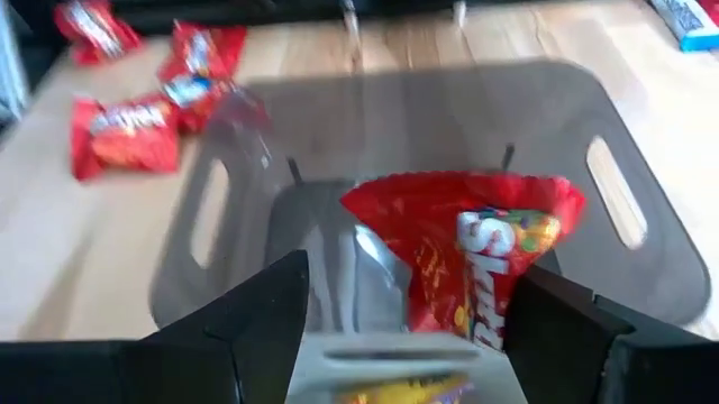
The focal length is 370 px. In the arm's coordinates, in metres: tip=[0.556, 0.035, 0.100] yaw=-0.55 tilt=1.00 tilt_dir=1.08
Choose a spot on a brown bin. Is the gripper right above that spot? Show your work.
Brown bin: at (406, 134)
Spot straight below the gripper: (401, 263)
Error right in the picture ≈ 0.008 m
Error up in the picture ≈ 0.119 m
Picture right, in the arm's axes = (cos(yaw), sin(yaw)) = (cos(-0.55), sin(-0.55)) = (0.853, -0.523)
Picture up, in the arm's axes = (-sin(yaw), cos(yaw)) = (0.523, 0.853)
Move = error right × picture right + error up × picture up = 0.008 × (0.853, -0.523) + 0.119 × (0.523, 0.853) = (0.069, 0.097) m
Goal = tip + move = (0.556, 0.035) + (0.069, 0.097) = (0.625, 0.132) m
Distance to move = √(0.069² + 0.097²) = 0.119 m
Lined up (within 0.02 m)? 0.119 ≥ 0.02, so no
